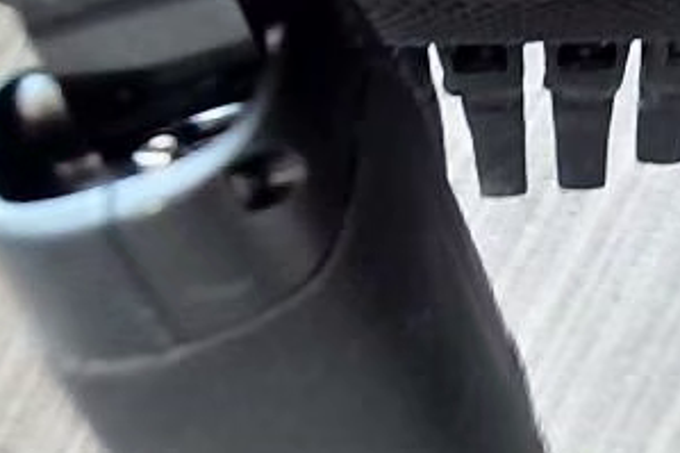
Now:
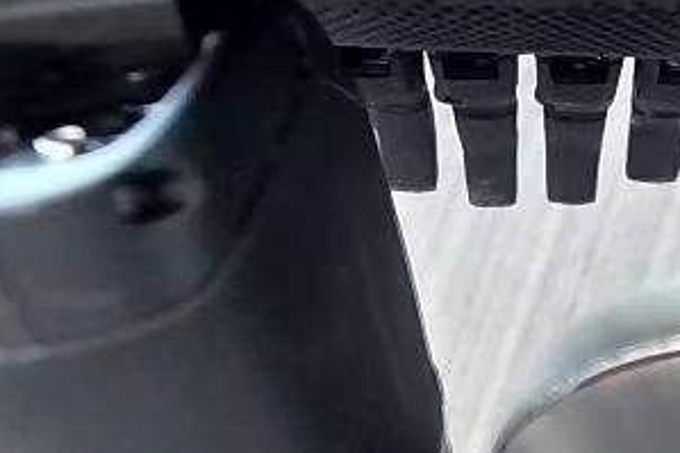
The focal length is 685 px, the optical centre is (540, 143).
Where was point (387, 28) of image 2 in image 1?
on the gripper
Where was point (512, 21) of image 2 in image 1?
on the gripper
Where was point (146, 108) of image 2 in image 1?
moved
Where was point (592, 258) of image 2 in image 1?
hidden
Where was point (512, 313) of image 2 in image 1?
hidden
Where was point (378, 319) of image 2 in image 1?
on the gripper
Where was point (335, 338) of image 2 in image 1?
on the gripper
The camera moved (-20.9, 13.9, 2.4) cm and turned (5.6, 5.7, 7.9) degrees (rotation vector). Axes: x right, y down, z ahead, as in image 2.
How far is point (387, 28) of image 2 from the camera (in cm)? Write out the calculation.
Same point in image 1: it moves with the camera, so can't triangulate
Depth: about 8.5 cm
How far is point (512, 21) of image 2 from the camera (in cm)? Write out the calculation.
Same point in image 1: it moves with the camera, so can't triangulate
Depth: about 8.4 cm
